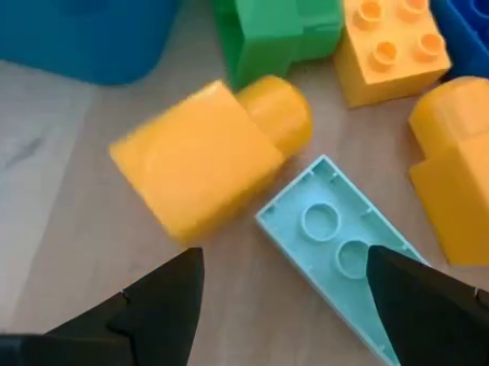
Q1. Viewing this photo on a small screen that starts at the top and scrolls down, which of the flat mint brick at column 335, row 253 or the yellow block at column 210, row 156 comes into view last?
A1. The flat mint brick

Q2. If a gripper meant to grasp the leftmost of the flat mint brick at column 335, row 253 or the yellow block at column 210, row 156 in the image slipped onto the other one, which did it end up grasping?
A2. The flat mint brick

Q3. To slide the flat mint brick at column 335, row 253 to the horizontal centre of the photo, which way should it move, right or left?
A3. Left

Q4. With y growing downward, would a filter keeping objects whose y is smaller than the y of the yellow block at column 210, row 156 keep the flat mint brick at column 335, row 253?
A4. No

